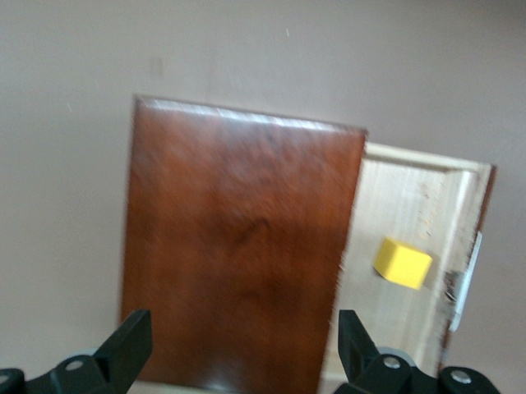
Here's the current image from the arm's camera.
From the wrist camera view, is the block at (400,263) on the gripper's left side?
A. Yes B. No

B

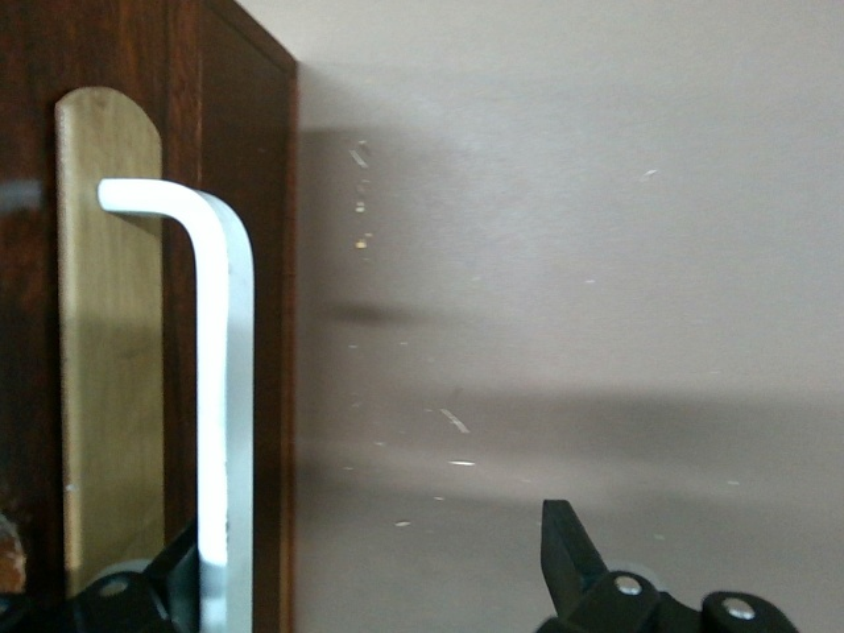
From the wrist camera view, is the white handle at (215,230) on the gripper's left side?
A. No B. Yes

B

